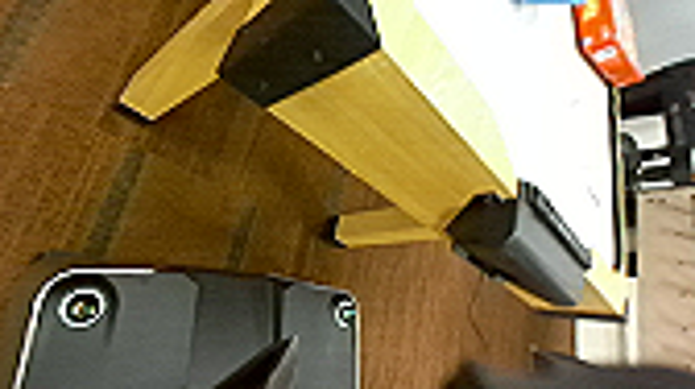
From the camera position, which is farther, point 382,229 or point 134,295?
point 382,229

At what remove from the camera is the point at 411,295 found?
1547mm

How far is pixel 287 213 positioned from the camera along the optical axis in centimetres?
117.1

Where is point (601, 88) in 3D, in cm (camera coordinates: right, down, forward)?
(54.8, -22.8, 80.7)

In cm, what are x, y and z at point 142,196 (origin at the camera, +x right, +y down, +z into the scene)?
(-48.4, 0.4, 88.7)

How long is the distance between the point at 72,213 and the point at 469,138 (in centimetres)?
83.5

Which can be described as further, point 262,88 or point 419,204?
point 419,204

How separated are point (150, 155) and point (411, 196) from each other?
2.400 feet

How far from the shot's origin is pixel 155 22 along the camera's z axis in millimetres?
959

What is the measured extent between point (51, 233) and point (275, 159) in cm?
58.4

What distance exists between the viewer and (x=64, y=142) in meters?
0.795

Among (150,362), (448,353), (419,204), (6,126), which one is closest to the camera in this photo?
(419,204)

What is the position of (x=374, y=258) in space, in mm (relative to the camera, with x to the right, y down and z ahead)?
(102, 242, 1421)

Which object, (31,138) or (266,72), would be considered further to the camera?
(31,138)

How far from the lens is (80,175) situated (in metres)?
0.807

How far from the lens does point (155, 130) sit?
3.037ft

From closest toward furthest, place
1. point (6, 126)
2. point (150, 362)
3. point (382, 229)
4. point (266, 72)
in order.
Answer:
point (266, 72) < point (150, 362) < point (6, 126) < point (382, 229)

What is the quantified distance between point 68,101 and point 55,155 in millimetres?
122

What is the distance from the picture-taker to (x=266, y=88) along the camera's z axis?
0.315 metres

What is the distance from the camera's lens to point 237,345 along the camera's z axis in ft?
2.425

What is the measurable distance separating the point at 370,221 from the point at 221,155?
466 mm

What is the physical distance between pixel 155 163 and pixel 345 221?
0.566 m

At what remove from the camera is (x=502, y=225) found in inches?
14.86
